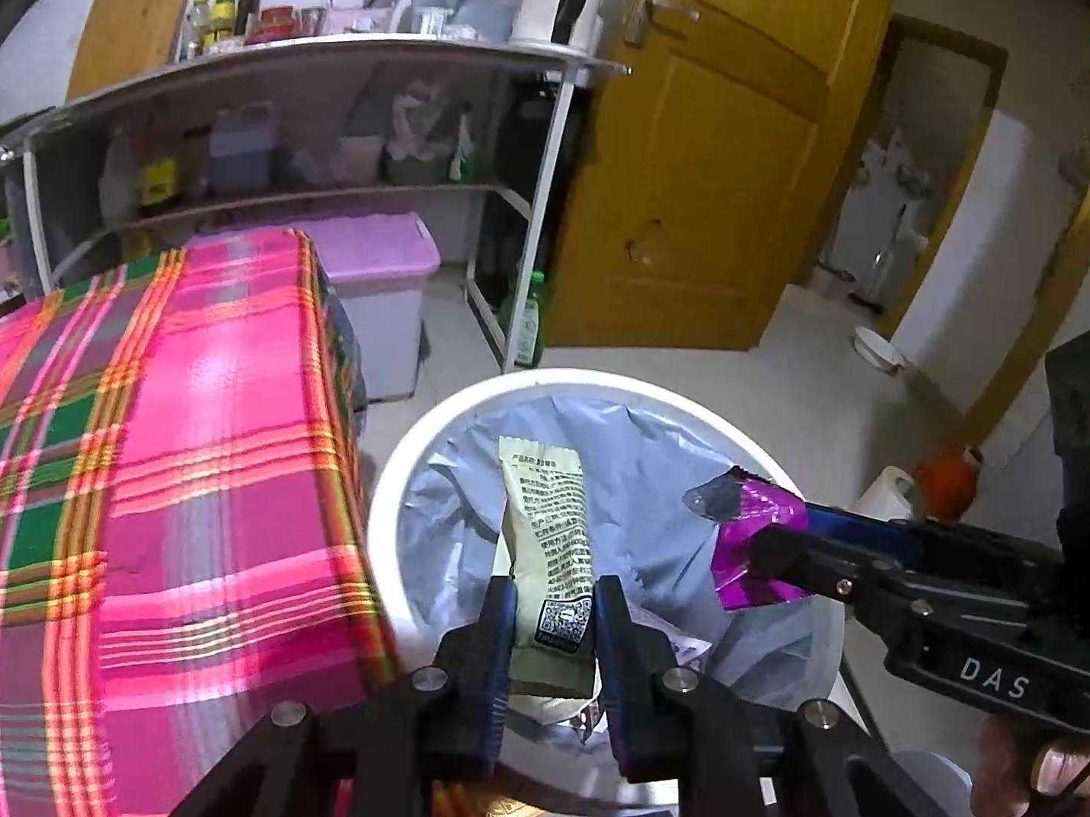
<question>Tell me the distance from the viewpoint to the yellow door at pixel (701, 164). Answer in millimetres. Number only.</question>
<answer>921</answer>
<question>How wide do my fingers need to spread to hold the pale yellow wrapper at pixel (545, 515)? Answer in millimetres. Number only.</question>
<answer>22</answer>
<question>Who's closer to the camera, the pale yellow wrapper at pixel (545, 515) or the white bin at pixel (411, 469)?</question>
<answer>pale yellow wrapper</answer>
